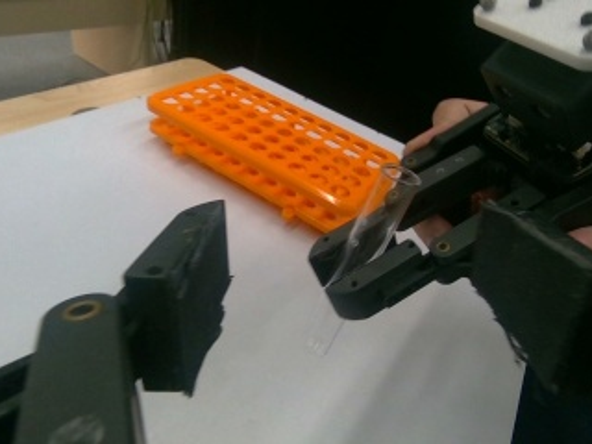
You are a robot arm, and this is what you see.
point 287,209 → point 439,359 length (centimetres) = 17.5
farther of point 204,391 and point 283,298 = point 283,298
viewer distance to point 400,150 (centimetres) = 51.8
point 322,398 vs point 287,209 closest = point 322,398
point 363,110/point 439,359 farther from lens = point 363,110
